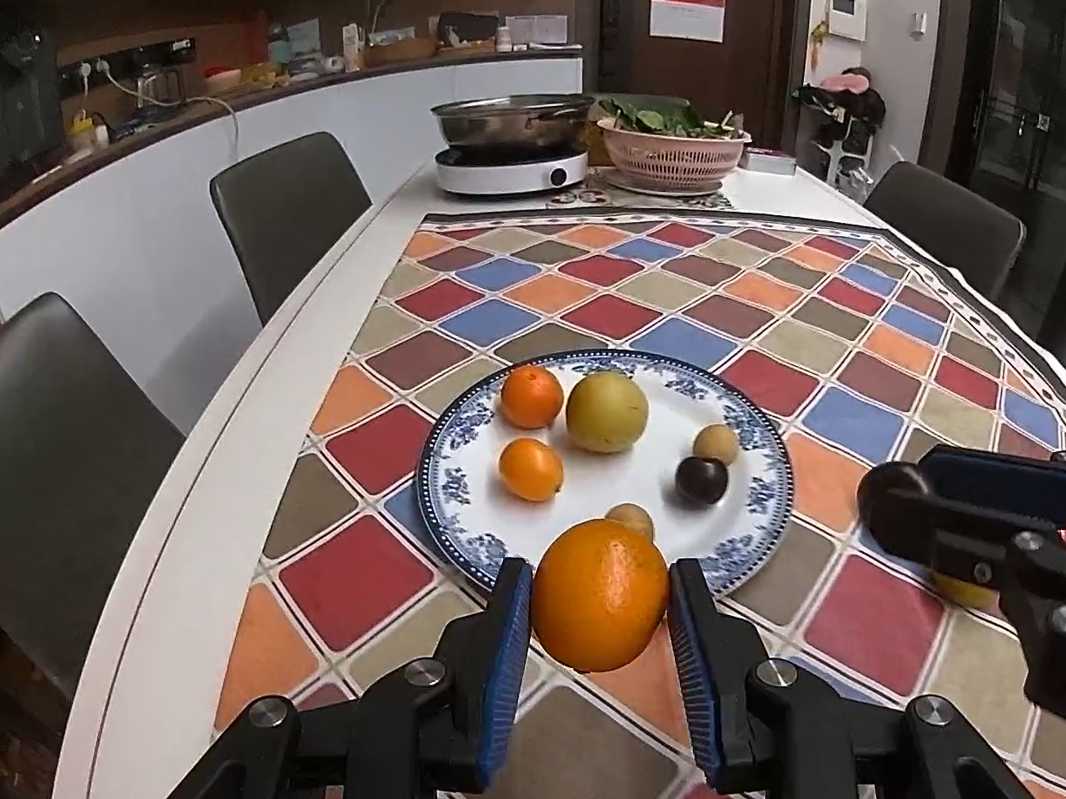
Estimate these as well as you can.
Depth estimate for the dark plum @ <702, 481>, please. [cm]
28.1cm.
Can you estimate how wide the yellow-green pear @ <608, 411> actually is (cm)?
4.8cm.
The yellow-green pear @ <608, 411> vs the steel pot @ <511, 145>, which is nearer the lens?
The yellow-green pear.
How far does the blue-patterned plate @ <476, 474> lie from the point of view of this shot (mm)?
303mm.
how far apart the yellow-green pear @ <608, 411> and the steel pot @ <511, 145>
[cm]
59.5cm.
